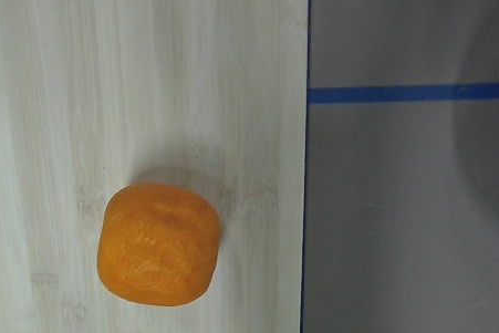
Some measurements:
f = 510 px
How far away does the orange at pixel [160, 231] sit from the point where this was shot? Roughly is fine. 28 cm
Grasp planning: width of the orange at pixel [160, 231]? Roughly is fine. 7 cm
